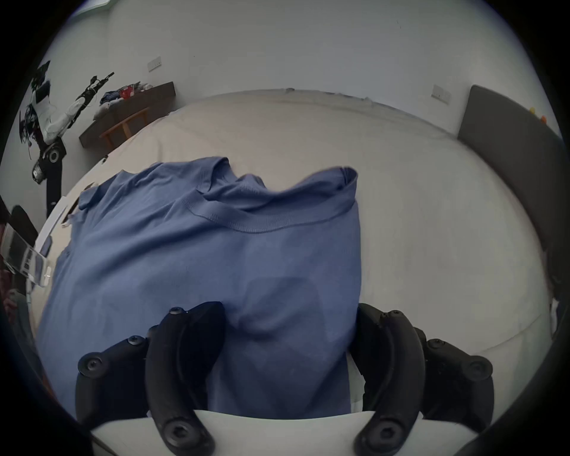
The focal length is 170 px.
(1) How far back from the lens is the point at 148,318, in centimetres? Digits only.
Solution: 9.3
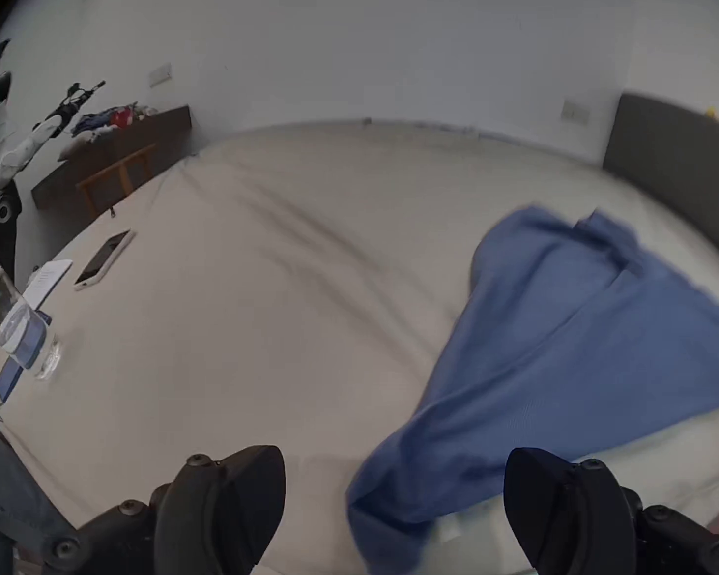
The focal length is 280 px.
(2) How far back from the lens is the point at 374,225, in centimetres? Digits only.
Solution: 31.9
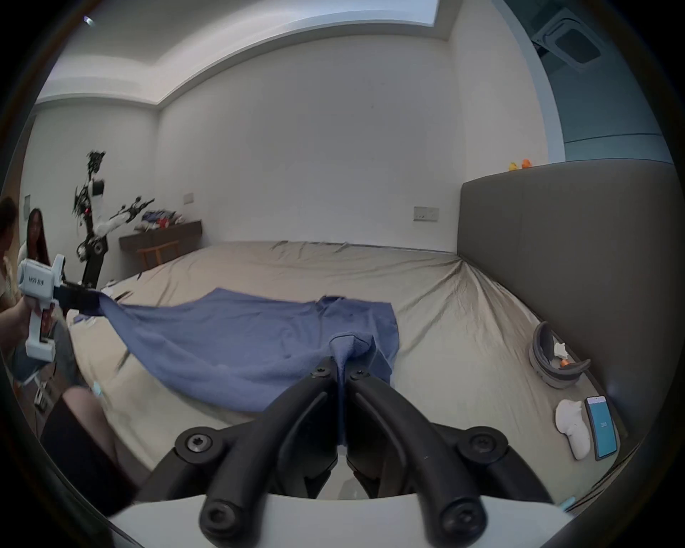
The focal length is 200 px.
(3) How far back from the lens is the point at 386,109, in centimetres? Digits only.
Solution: 107.9
